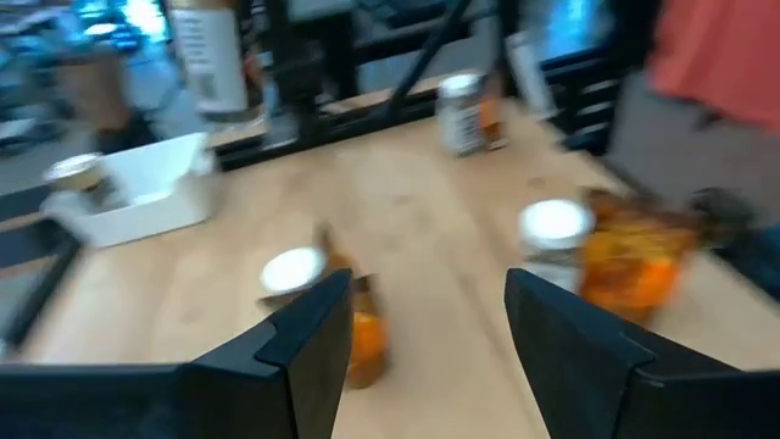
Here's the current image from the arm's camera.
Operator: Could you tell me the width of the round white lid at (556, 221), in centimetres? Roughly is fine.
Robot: 5 cm
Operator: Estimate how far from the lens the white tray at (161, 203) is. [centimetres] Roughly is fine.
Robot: 53 cm
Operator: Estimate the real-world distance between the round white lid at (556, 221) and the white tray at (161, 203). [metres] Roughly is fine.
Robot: 0.50 m
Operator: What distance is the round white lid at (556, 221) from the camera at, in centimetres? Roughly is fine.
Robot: 30 cm
